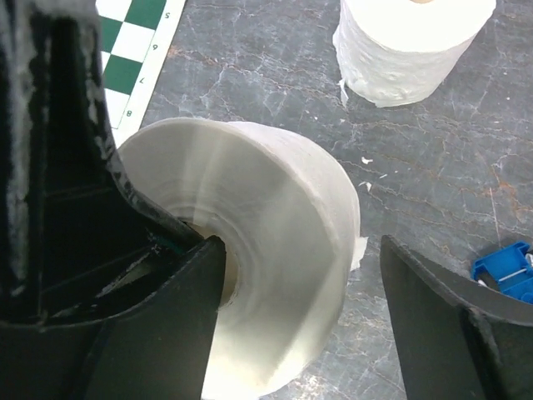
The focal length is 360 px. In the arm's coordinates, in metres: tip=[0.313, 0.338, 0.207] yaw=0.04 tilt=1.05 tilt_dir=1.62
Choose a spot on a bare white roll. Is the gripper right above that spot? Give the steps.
Bare white roll: pixel (242, 178)
Going straight down, the gripper lands at: (303, 242)
Error right in the picture ~ -0.020 m
Error up in the picture ~ 0.021 m
Picture right, in the arm's axes = (cos(yaw), sin(yaw)) = (cos(0.04), sin(0.04)) = (0.999, 0.040)
Picture up, in the arm's axes = (-sin(yaw), cos(yaw)) = (-0.040, 0.999)
Move = error right * picture right + error up * picture up = -0.020 * (0.999, 0.040) + 0.021 * (-0.040, 0.999) = (-0.021, 0.020) m
Target = tip + move = (0.313, 0.338) + (-0.021, 0.020) = (0.292, 0.358) m
Distance to move = sqrt((-0.021)**2 + 0.020**2) = 0.029 m
Lined up (within 0.02 m)? 0.029 >= 0.02, so no
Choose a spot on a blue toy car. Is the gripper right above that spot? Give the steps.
Blue toy car: pixel (515, 270)
Going straight down, the gripper lands at: (303, 242)
Error right in the picture ~ 0.182 m
Error up in the picture ~ -0.016 m
Picture right, in the arm's axes = (cos(yaw), sin(yaw)) = (cos(0.04), sin(0.04)) = (0.999, 0.040)
Picture up, in the arm's axes = (-sin(yaw), cos(yaw)) = (-0.040, 0.999)
Move = error right * picture right + error up * picture up = 0.182 * (0.999, 0.040) + (-0.016) * (-0.040, 0.999) = (0.182, -0.009) m
Target = tip + move = (0.313, 0.338) + (0.182, -0.009) = (0.495, 0.329) m
Distance to move = sqrt(0.182**2 + (-0.009)**2) = 0.182 m
Lined up (within 0.02 m)? 0.182 >= 0.02, so no
